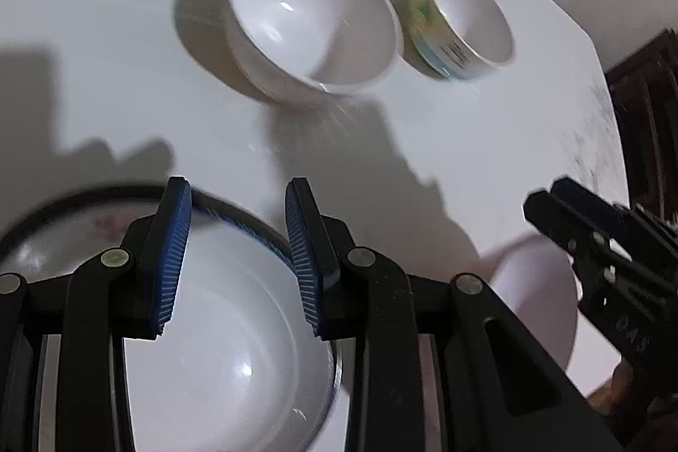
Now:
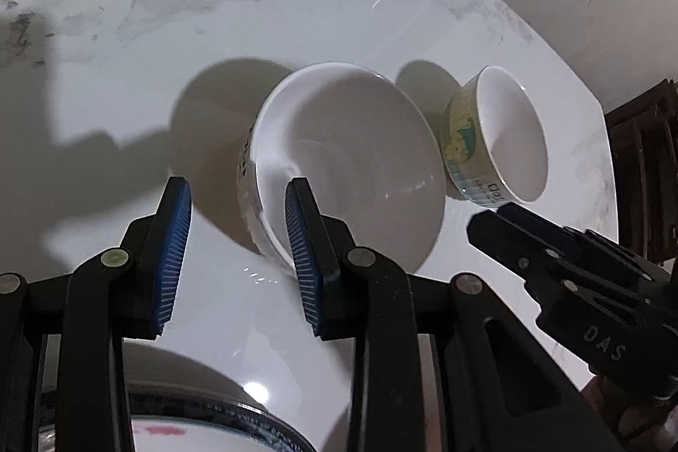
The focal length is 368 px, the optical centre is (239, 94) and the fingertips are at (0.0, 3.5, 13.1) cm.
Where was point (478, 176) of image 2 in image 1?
[440, 42]
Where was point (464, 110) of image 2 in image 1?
out of view
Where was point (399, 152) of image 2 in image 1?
[359, 12]
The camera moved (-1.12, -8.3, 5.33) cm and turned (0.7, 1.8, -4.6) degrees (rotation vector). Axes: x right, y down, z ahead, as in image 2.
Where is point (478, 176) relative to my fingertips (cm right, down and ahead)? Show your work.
Same point in image 1: (440, 42)
Lens distortion: too large to triangulate
Depth by eye ≈ 21.0 cm
Right of the camera ≈ 16.5 cm
Down from the camera ≈ 5.7 cm
From the fingertips = (right, down, depth) - fingertips = (16.5, 5.7, 21.0) - (0.0, 3.5, 13.1) = (16.5, 2.2, 7.9) cm
Is that point where the fingertips would close? no
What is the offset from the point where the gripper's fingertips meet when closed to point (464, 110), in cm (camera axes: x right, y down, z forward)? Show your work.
Same point in image 1: out of view, so can't triangulate
Depth by eye ≈ 22.6 cm
Right of the camera ≈ 16.0 cm
Down from the camera ≈ 1.1 cm
From the fingertips = (right, down, depth) - fingertips = (16.0, 1.1, 22.6) - (0.0, 3.5, 13.1) = (16.0, -2.4, 9.5) cm
Is that point where the fingertips would close? no
